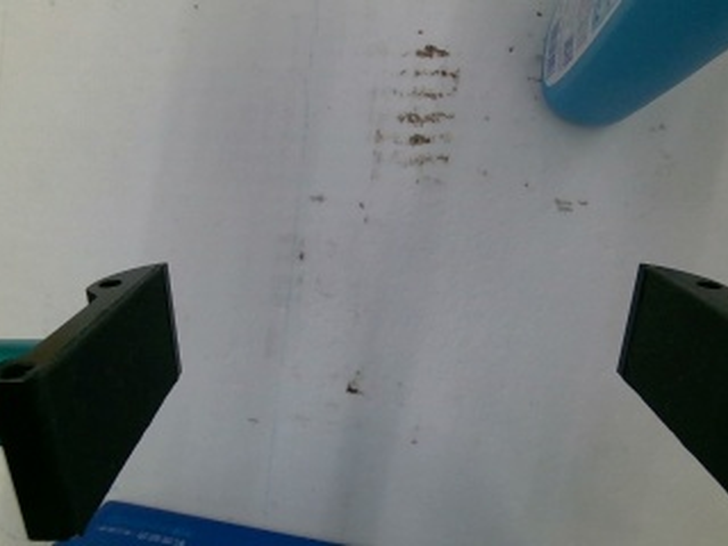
**Question:** Which of the stained sheet at (408, 376) and the bottle at (649, 51) is the camera farther from?
[A] the stained sheet
[B] the bottle
**Answer:** A

**Question:** What distance separates pixel (269, 315) from the camera?
[A] 267 mm
[B] 138 mm
[C] 514 mm
**Answer:** A

**Question:** Distance from camera to pixel (126, 210): does it exceed 500 mm?
[A] Yes
[B] No
**Answer:** B

**Question:** In this picture, how far from the camera is pixel (212, 465)?
[A] 273 mm
[B] 165 mm
**Answer:** A

**Question:** Report the depth value at pixel (240, 194).
[A] 169 mm
[B] 417 mm
[C] 266 mm
[D] 656 mm
**Answer:** C

**Question:** Estimate the real-world distance between pixel (606, 481) and pixel (226, 522).
[A] 344 mm
[B] 205 mm
**Answer:** B

**Question:** How far away does pixel (631, 269) sit from the point where this was shot?
[A] 138 mm
[B] 250 mm
[C] 76 mm
**Answer:** B

**Question:** For this image, determine the depth of pixel (226, 522).
[A] 274 mm
[B] 552 mm
**Answer:** A

